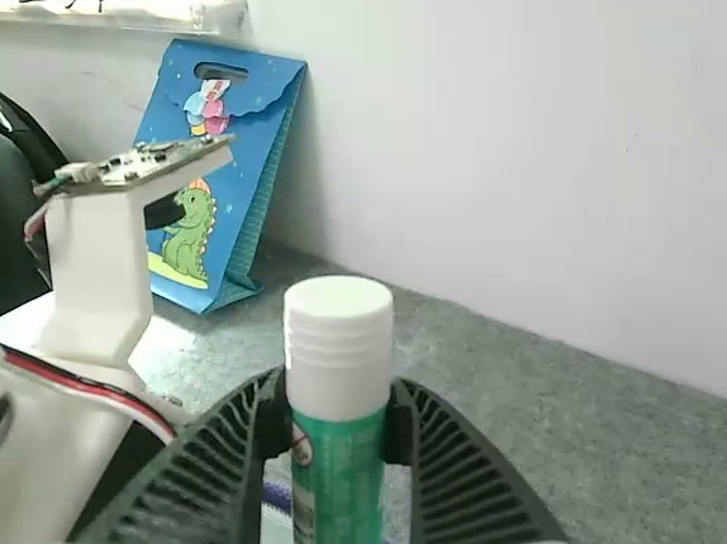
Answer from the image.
I'm trying to tell which is farther from the camera, the spot at (341, 471) or the pale wall @ (530, 141). Tell me briefly.
I think the pale wall @ (530, 141).
the spot at (511, 451) or the spot at (198, 52) nearer to camera
Tell me briefly.
The spot at (511, 451) is the nearer one.
How far is the spot at (725, 292) from me, looking through this camera (inches)? No need to be exact. Tell me briefly.
16 inches.
I want to know how far the spot at (324, 362) is from the camera. [inches] No need to be exact. Tell me briefly.
It's about 4 inches away.
